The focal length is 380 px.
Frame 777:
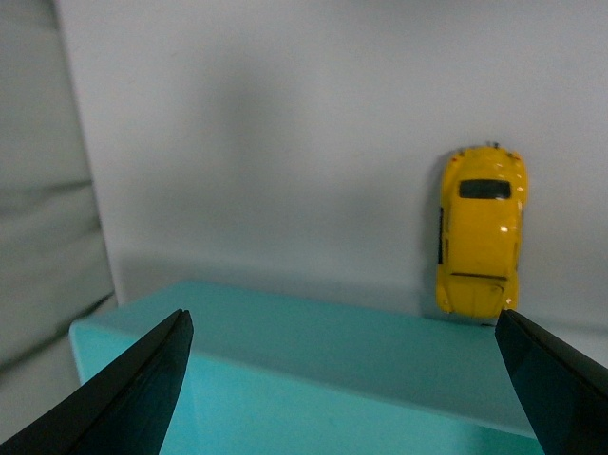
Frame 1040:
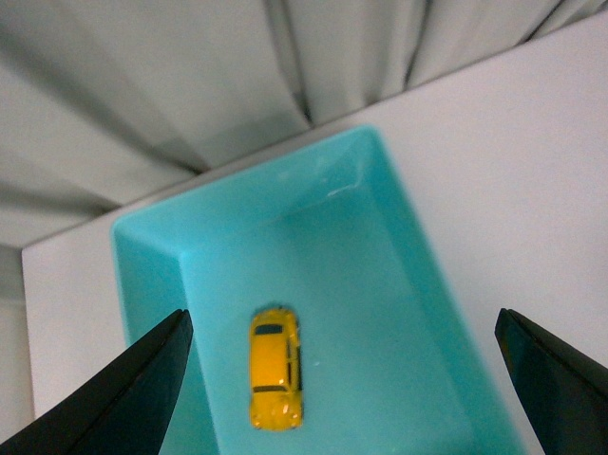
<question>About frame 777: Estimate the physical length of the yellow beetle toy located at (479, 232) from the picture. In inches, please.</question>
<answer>4.0</answer>
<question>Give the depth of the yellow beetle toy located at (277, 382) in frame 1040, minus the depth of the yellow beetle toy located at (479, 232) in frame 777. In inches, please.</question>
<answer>4.6</answer>
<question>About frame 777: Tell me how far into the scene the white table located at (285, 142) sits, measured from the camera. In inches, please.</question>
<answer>10.7</answer>
